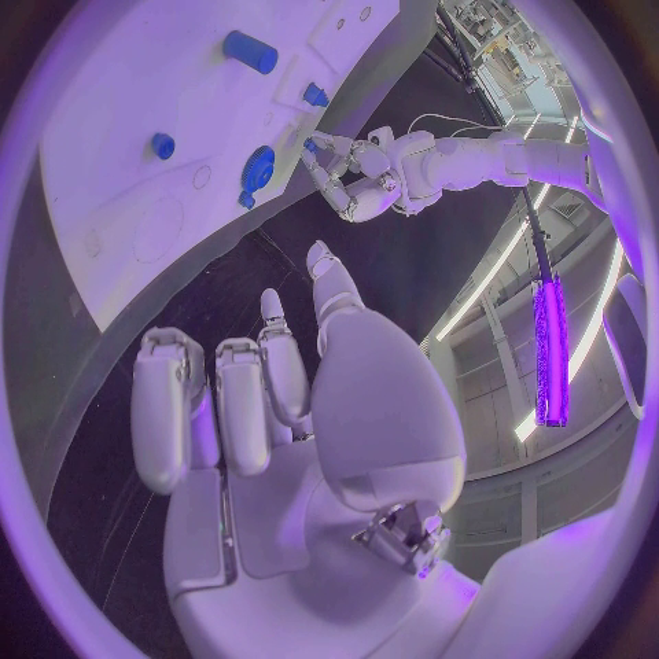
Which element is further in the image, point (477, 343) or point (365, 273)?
point (477, 343)

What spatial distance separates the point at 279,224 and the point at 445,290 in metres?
0.94

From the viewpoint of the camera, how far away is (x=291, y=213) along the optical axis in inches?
30.62

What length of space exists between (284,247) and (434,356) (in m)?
2.02

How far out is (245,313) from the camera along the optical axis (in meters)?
0.73

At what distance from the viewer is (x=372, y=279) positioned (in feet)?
3.09

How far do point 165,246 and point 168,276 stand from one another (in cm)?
5.1

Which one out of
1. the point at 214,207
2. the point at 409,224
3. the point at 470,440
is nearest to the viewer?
the point at 214,207

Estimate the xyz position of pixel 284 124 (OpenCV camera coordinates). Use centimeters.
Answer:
(-5.3, -23.4, 20.0)

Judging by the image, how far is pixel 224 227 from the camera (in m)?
0.26

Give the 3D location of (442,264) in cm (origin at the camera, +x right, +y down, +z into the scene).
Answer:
(63.5, -27.6, 83.7)

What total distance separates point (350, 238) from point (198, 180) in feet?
2.50

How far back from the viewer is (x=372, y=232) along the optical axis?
800 mm

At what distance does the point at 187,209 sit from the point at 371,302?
0.95 m

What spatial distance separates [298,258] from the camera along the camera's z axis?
2.836 ft

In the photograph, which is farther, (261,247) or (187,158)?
(261,247)

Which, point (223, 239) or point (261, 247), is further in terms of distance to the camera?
point (261, 247)

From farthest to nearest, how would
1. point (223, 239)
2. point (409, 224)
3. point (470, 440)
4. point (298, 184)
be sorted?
point (470, 440)
point (409, 224)
point (298, 184)
point (223, 239)

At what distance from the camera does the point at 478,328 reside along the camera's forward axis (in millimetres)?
2226

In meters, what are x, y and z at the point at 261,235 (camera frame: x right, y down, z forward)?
(-0.266, -0.331, 0.751)

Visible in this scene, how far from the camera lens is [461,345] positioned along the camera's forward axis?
251.6 centimetres

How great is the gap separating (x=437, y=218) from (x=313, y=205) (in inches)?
22.52

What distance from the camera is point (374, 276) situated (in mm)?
934
